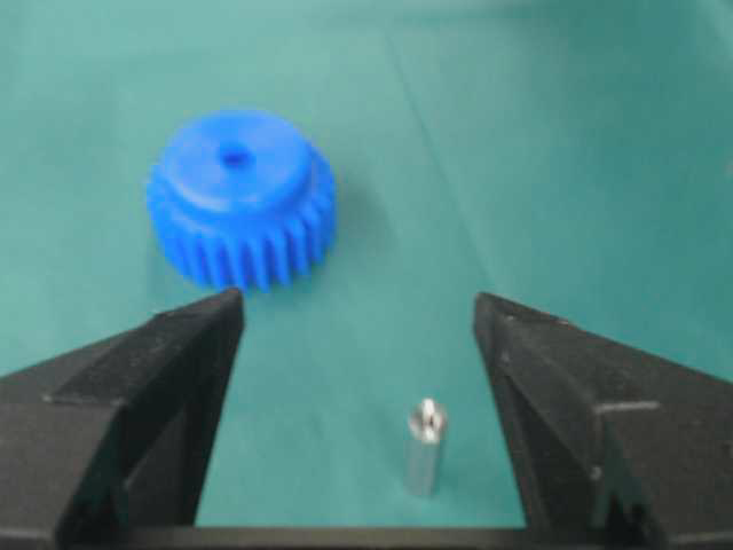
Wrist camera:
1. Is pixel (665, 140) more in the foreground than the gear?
No.
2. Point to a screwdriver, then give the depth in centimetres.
Screwdriver not found.
